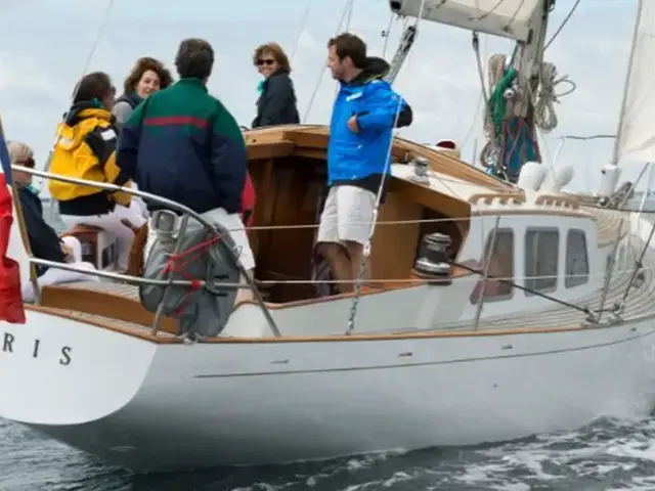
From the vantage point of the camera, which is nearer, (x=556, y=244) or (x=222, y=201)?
(x=222, y=201)

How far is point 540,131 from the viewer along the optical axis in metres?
19.5

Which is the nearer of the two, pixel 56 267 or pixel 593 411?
pixel 56 267

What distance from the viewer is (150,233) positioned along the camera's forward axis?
1102 centimetres

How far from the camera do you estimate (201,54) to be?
10539 mm

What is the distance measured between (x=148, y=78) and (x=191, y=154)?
14.2 feet

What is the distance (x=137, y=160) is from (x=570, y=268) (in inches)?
167

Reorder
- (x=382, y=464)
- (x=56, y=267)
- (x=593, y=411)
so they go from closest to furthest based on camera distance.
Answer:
(x=56, y=267) → (x=382, y=464) → (x=593, y=411)

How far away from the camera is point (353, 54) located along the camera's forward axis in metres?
12.4

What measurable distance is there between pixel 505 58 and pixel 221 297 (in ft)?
32.1

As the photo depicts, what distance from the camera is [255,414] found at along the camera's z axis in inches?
421

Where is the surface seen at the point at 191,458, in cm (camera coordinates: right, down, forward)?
(-64, 101, 1106)

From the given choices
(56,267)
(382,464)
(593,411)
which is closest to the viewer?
(56,267)

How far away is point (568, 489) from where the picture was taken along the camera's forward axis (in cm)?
1191

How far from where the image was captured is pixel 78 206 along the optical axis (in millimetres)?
13547

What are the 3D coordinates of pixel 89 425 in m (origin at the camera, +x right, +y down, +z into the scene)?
(-1.02, 0.77, 10.07)

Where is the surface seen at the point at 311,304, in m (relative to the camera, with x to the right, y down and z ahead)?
(-0.08, 0.29, 11.77)

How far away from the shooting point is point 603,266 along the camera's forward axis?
49.1 ft

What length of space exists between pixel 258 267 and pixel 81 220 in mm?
1422

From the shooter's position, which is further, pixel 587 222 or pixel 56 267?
pixel 587 222

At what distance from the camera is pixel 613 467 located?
12820 mm

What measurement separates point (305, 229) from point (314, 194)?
0.34m

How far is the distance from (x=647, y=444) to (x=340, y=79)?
9.98ft
